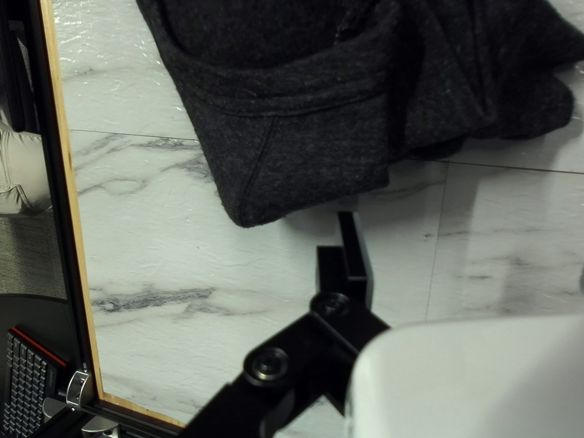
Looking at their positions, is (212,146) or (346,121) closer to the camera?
(346,121)

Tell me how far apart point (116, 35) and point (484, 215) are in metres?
0.289

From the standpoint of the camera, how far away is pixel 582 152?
232mm

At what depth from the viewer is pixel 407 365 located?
0.236ft

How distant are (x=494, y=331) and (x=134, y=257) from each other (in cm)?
34.5

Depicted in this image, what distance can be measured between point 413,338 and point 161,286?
0.328 m

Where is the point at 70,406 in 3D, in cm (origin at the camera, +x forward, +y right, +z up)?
(44.9, -23.2, -19.7)

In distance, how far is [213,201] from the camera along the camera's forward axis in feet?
1.082

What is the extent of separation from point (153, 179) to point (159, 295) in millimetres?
104

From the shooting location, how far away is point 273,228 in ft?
1.040

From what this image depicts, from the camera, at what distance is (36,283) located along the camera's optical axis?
184.9 centimetres

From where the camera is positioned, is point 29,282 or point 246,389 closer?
point 246,389

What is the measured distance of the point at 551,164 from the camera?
239mm

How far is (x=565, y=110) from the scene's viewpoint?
213mm

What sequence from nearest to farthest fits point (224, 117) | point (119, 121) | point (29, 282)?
point (224, 117) < point (119, 121) < point (29, 282)

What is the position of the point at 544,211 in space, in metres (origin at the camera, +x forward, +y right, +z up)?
(0.247, 0.147, 0.004)

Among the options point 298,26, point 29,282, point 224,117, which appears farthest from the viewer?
point 29,282

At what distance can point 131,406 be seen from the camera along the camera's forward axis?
1.445 ft

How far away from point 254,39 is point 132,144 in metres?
0.183

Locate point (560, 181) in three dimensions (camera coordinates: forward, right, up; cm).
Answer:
(24.0, 15.2, 2.1)

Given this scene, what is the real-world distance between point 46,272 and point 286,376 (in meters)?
2.007

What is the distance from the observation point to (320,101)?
0.193 metres
